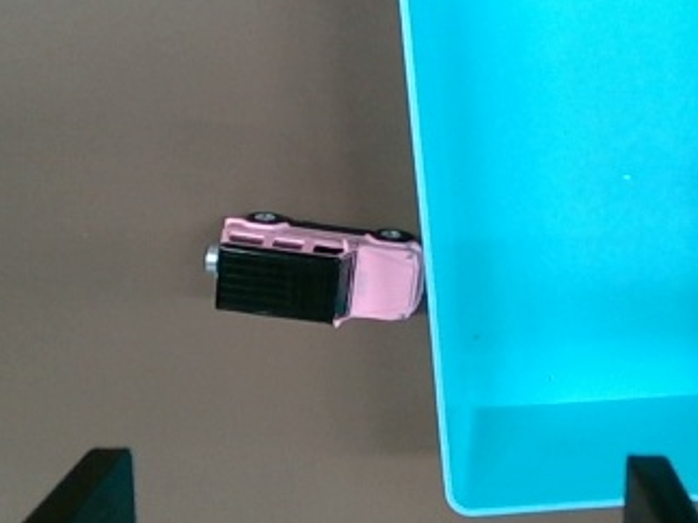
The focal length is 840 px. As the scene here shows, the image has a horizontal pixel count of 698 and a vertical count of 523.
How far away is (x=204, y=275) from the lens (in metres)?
0.564

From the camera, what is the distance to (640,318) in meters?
0.533

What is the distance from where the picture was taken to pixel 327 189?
53.5cm

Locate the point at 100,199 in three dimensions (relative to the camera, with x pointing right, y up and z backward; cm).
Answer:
(-15.8, 4.1, -55.6)

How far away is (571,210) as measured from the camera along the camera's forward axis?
0.516 metres

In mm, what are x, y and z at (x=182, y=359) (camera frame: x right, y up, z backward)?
(-109, -64, -586)

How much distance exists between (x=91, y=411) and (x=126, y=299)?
0.287 ft

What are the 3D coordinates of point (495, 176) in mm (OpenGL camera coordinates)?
(92, 53, -515)

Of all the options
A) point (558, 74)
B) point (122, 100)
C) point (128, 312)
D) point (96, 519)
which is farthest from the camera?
point (128, 312)

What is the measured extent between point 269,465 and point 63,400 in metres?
0.147

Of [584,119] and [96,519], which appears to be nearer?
[96,519]

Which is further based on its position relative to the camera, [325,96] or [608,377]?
[608,377]

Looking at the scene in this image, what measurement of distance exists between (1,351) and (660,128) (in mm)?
458

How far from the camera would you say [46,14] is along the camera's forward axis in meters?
0.521

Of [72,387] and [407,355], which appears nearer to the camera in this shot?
[407,355]

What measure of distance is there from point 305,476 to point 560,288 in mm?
221

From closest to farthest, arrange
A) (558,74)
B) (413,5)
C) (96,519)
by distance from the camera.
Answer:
1. (96,519)
2. (413,5)
3. (558,74)

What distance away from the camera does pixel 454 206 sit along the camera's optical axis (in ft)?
1.715

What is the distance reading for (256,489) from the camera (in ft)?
2.004

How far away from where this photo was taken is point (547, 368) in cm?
55.2

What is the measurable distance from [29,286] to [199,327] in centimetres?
11.6

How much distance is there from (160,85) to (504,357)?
11.04 inches

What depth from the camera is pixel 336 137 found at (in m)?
0.523
